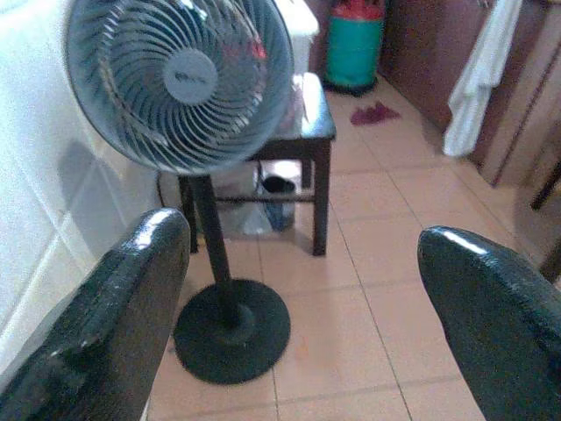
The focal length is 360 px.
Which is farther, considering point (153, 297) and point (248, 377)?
point (248, 377)

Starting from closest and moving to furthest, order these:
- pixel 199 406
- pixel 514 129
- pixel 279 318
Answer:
pixel 199 406, pixel 279 318, pixel 514 129

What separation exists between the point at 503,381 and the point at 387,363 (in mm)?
872

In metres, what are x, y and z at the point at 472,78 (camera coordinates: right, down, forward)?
(0.666, -0.465, 1.262)

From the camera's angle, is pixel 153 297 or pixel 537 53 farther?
pixel 537 53

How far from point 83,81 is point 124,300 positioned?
1.324ft

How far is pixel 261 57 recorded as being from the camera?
1.387 ft

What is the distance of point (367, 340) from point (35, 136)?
79.8 cm

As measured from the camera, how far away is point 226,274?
769 mm

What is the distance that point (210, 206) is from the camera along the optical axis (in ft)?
2.108

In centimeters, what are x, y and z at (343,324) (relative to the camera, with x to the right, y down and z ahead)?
(15.0, 29.5, 91.5)

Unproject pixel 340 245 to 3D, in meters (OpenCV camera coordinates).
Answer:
(0.175, 0.112, 1.115)

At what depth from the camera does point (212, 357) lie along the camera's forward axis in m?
0.830

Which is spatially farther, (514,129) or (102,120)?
(514,129)

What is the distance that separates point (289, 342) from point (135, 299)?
2.860 ft

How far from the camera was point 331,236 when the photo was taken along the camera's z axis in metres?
1.144

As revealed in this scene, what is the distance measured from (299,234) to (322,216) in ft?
0.634

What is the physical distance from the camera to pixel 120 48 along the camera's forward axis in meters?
0.386

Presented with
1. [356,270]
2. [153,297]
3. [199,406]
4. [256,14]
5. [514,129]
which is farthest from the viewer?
[514,129]

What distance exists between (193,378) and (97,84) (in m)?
0.677

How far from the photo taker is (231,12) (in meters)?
0.395

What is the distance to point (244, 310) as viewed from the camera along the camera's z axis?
910 mm

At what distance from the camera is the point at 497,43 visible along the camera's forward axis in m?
1.181
